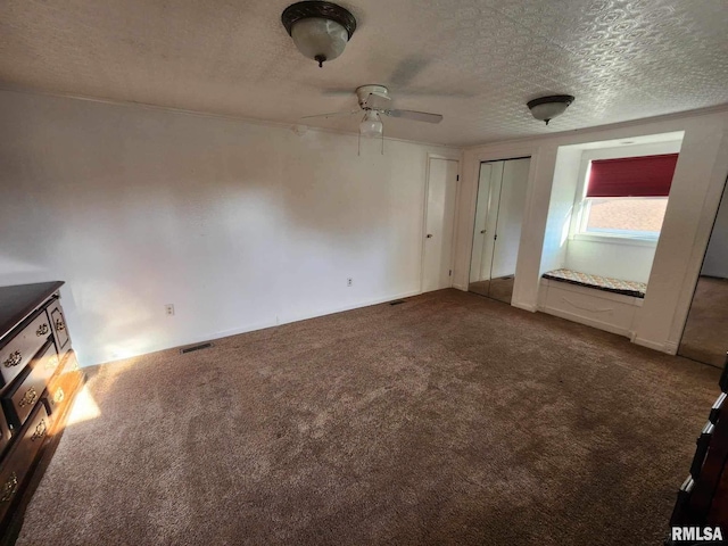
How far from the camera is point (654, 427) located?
196cm

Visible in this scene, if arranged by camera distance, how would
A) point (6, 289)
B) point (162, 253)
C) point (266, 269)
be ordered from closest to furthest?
point (6, 289) < point (162, 253) < point (266, 269)

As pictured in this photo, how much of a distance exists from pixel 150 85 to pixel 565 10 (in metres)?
2.43

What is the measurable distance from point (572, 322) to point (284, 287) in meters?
3.46

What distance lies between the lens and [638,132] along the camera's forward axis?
114 inches

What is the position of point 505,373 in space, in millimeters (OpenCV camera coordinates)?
(1205, 857, 2559)

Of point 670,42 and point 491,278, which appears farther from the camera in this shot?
point 491,278

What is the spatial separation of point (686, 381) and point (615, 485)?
5.28 ft

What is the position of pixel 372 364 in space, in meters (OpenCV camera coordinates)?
(0.08, 0.82, 2.69)

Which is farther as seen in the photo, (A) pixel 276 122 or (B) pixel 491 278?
(B) pixel 491 278

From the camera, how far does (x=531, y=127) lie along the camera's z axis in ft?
10.4

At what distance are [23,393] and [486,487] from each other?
2446 millimetres

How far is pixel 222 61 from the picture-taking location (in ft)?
5.54

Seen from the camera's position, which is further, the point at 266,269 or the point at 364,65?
the point at 266,269

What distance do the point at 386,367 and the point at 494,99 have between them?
7.56 feet

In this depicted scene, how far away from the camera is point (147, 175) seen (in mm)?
2594

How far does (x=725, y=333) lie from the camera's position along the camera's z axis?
2.69m

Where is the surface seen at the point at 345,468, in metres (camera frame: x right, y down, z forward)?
(-0.10, 1.08, 1.66)

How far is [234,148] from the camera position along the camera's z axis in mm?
2902

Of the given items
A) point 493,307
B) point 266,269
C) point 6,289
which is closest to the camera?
point 6,289

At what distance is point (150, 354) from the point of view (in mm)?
2828

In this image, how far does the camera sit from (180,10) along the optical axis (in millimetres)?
1229

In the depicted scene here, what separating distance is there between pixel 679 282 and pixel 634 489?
223cm
